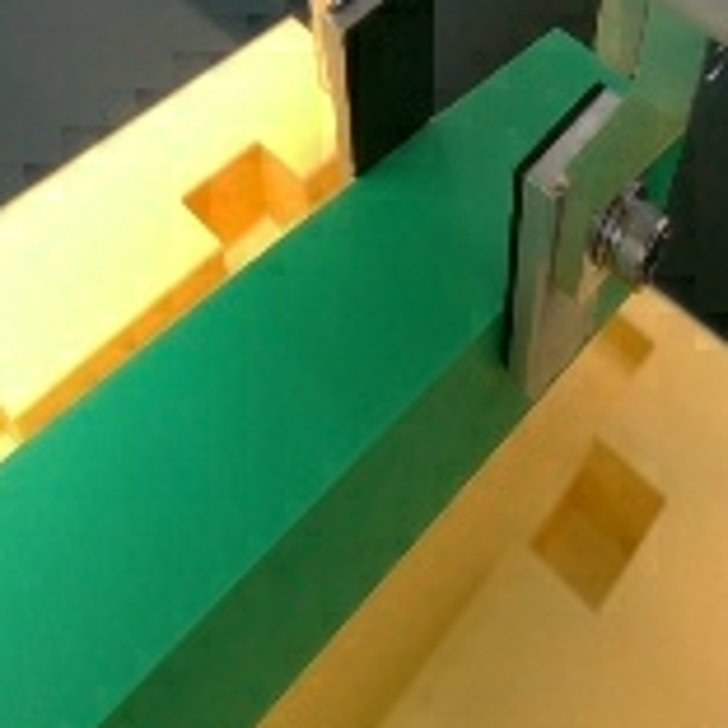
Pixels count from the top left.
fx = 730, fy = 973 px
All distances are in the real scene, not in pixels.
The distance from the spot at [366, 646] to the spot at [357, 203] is 8 centimeters.
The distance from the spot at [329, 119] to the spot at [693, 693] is 18 centimeters.
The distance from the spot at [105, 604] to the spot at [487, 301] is 7 centimeters.
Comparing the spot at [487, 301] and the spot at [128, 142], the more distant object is the spot at [128, 142].
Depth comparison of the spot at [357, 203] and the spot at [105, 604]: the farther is the spot at [357, 203].
